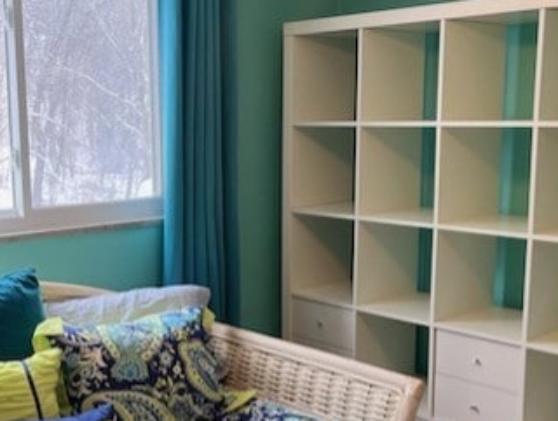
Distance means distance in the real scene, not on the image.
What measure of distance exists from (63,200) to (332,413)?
3.88 ft

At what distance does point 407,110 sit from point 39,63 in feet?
4.69

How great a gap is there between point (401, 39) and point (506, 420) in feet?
4.79

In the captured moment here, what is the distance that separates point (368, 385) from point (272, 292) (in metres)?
1.20

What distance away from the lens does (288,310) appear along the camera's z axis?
344 cm

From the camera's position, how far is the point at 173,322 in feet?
8.27

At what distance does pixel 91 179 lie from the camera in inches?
116

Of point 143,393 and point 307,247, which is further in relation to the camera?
point 307,247

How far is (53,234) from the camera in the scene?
9.28 ft

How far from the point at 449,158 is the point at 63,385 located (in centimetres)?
151

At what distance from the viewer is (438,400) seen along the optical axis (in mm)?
2992

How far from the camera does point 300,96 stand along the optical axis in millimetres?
3398

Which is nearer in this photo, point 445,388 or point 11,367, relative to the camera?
point 11,367

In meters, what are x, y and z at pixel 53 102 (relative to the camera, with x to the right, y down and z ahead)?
(-0.77, -0.37, 2.81)

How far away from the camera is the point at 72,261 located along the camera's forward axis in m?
2.89

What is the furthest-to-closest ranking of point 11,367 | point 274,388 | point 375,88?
point 375,88, point 274,388, point 11,367

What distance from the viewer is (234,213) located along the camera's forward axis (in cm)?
323

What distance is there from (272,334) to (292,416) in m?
1.14

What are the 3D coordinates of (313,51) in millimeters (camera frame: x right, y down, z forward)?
(134, -639, 3424)

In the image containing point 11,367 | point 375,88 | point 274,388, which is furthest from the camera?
point 375,88

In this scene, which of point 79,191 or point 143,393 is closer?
point 143,393

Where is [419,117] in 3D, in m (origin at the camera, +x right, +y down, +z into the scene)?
(0.56, -0.37, 3.40)

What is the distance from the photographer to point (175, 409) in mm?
2355
